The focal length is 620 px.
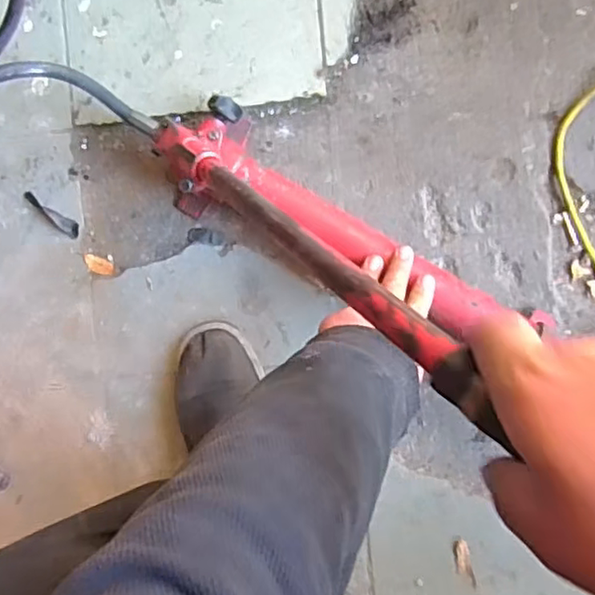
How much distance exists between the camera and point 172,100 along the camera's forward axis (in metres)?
0.71

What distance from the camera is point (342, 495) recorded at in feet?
1.08

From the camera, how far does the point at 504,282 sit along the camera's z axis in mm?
714

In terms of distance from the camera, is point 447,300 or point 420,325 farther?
point 447,300

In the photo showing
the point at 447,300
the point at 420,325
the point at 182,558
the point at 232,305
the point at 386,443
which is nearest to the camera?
the point at 182,558

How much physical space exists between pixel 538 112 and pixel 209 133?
0.36m

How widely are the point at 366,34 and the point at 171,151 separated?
28.3 centimetres

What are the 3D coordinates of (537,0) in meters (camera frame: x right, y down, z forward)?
(0.254, -0.319, 0.682)

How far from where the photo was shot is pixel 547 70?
2.261 feet

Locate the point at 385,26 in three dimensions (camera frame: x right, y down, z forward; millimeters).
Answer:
(95, -303, 695)

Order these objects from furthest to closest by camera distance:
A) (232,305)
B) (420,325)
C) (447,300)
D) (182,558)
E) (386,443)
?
(232,305) > (447,300) > (386,443) > (420,325) > (182,558)

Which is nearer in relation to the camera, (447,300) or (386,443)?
(386,443)

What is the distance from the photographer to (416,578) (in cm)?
74.5

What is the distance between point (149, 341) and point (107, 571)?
51.4 centimetres

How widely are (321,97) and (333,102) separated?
1.4cm

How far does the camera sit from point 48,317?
744 millimetres

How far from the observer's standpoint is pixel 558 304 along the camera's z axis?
0.72 metres

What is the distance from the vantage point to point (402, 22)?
695mm

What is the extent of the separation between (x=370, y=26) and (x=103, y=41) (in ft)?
1.03

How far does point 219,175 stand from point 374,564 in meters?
0.51

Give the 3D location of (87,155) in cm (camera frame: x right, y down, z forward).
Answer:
(-25.8, -17.3, 73.2)

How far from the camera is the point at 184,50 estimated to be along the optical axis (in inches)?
27.83
